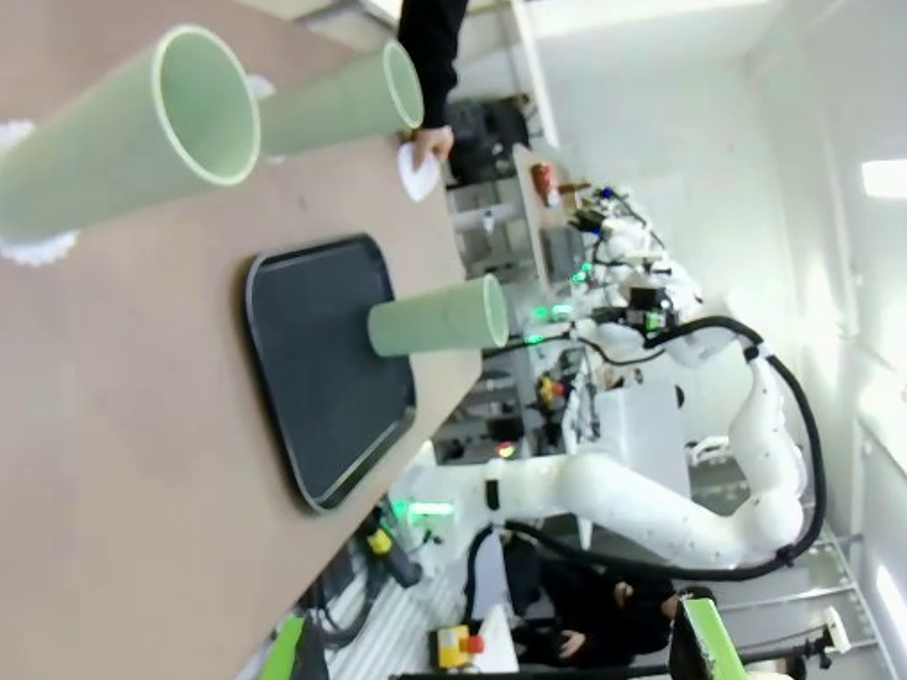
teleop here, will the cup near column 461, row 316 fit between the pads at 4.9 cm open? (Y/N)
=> N.
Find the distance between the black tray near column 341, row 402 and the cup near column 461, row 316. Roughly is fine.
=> ~17 cm.
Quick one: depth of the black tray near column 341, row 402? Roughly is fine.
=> ~72 cm.
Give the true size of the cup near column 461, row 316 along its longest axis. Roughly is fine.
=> ~17 cm.
